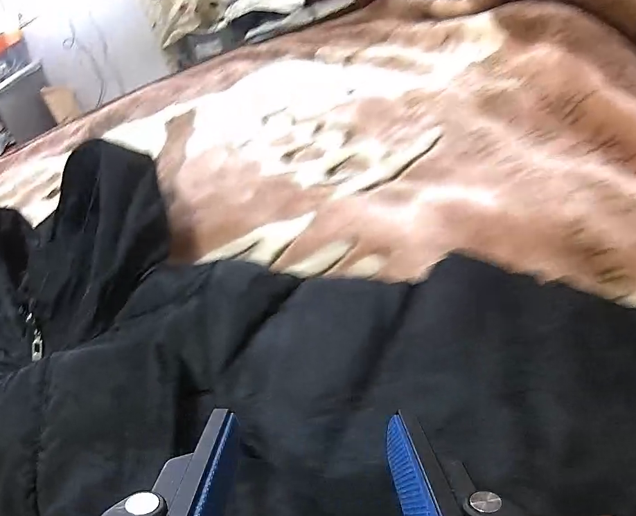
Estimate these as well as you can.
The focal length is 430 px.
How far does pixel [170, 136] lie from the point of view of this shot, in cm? About 68.4 cm
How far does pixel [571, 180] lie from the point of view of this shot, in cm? About 33.0 cm
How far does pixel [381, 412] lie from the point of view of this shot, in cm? About 19.2 cm
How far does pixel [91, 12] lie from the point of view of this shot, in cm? About 146.3 cm
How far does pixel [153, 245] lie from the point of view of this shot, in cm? About 34.8 cm
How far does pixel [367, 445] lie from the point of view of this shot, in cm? About 18.3 cm
